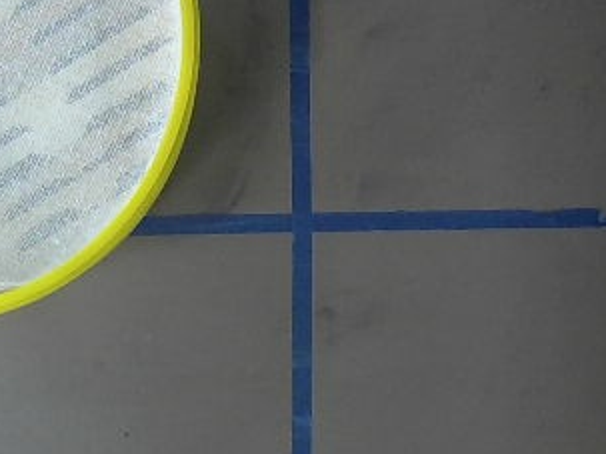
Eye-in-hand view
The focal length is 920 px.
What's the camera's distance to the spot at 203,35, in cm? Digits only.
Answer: 47.1
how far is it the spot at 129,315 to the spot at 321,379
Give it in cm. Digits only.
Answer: 10.6
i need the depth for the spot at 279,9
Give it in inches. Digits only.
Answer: 18.7
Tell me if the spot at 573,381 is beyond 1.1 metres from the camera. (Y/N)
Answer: N
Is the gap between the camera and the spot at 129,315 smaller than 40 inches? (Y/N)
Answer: Y
